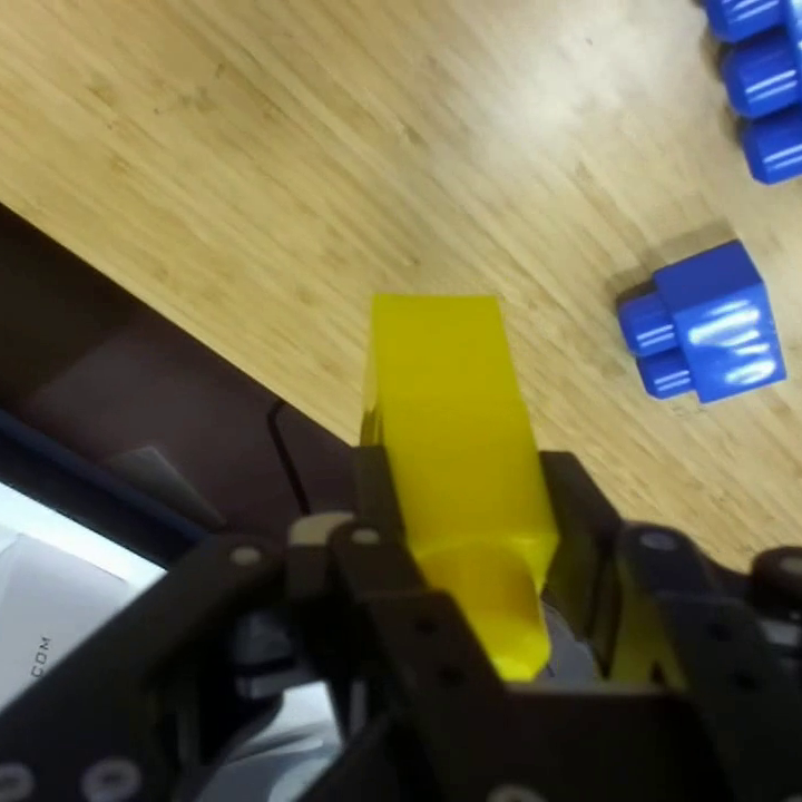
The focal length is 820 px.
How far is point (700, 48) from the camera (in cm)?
29.7
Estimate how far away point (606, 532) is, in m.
0.13
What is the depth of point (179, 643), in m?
0.10
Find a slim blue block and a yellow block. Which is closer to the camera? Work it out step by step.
Slim blue block: pixel (698, 326), depth ≈ 35.1 cm
Yellow block: pixel (446, 413), depth ≈ 16.4 cm
Comparison: 16.4 < 35.1
Closer to the camera: yellow block
